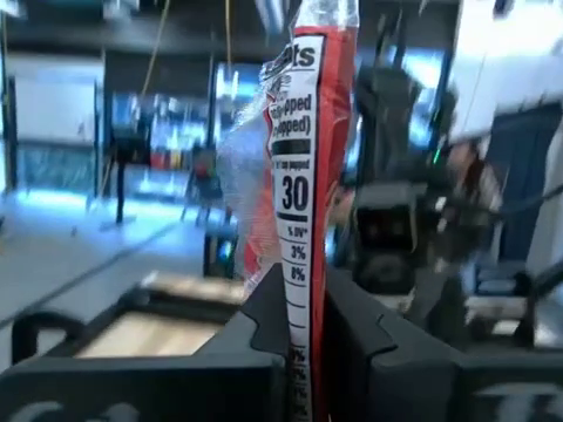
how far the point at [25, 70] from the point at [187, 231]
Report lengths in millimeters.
Around 2474 mm

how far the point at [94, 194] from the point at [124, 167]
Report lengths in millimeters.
Around 487 mm

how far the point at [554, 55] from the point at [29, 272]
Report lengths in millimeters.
Around 4608 mm

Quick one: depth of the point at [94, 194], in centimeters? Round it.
Around 416 cm

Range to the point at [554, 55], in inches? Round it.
Around 130 in

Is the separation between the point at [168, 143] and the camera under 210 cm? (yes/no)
No

